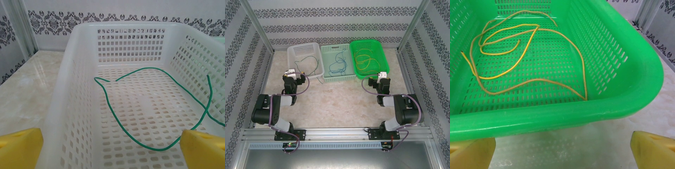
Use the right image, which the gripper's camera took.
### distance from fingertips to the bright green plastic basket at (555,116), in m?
0.02

